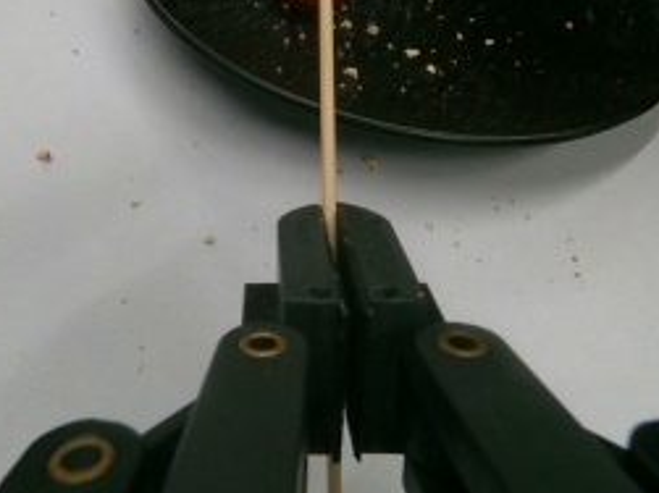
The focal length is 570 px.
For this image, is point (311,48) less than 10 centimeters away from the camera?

no

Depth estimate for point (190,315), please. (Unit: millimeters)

approximately 140 millimeters

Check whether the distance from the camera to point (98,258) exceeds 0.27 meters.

no

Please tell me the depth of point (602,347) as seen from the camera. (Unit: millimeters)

approximately 156 millimeters

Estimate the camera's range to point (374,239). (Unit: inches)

approximately 3.7 inches

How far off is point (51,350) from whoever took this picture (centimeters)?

approximately 12.9 centimeters

